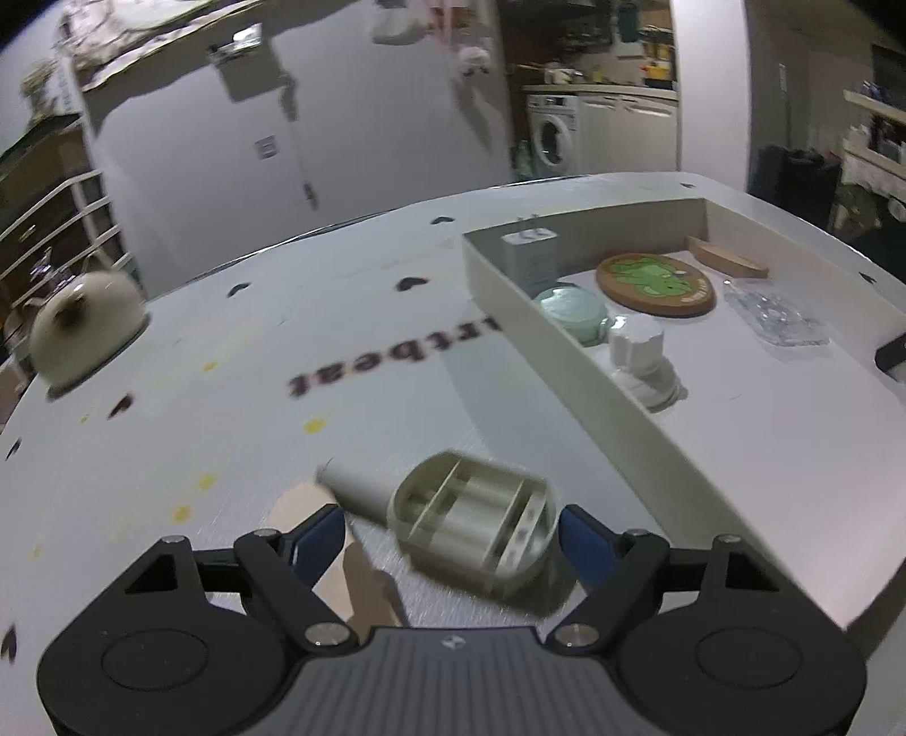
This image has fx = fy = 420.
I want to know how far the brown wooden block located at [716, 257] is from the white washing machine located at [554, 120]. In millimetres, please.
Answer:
About 2734 millimetres apart.
